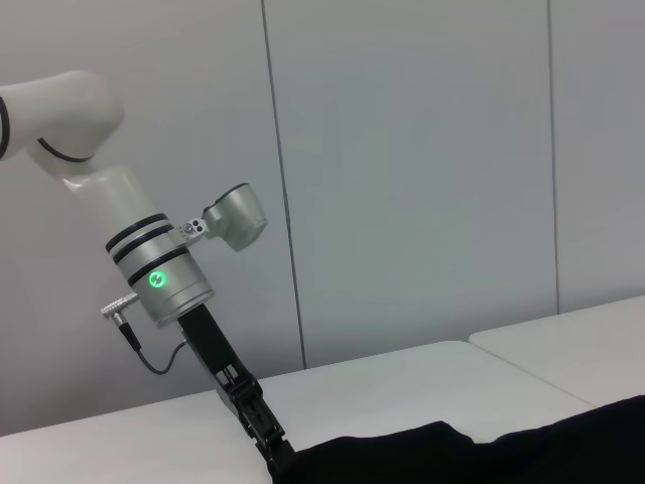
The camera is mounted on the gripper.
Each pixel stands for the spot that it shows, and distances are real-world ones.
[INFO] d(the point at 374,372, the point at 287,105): 353 millimetres
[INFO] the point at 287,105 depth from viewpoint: 782 millimetres
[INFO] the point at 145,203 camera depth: 490 millimetres
